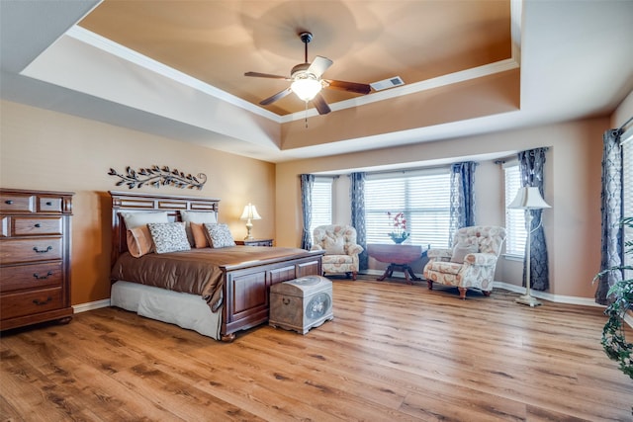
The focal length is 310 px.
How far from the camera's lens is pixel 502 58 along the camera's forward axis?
3398 mm

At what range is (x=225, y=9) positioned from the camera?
2.60 meters

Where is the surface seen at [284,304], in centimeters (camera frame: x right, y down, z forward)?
(-31, 90, 296)

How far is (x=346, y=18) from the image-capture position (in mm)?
2723

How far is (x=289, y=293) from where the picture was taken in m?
2.93

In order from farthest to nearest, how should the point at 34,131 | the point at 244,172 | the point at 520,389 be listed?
the point at 244,172 → the point at 34,131 → the point at 520,389

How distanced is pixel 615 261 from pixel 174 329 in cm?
452

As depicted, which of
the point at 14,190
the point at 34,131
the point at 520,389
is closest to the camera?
the point at 520,389

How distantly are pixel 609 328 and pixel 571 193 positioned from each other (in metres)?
2.82

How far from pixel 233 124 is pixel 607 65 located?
403 centimetres

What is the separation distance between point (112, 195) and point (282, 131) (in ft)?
8.98

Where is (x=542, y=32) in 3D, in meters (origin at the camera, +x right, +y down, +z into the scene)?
(1.50, -1.19, 2.05)

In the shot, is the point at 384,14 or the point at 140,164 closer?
the point at 384,14

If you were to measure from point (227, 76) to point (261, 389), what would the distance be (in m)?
3.42

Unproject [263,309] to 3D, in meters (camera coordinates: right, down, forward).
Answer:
(-0.53, 0.98, 3.06)

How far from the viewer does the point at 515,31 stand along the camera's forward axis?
9.10ft

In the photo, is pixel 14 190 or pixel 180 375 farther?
pixel 14 190

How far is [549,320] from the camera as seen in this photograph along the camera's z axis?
3.18 m

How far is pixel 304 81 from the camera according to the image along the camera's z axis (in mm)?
2742

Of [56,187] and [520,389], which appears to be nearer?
[520,389]

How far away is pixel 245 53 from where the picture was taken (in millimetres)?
3273

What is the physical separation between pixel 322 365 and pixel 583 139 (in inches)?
160

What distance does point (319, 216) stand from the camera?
6363 mm
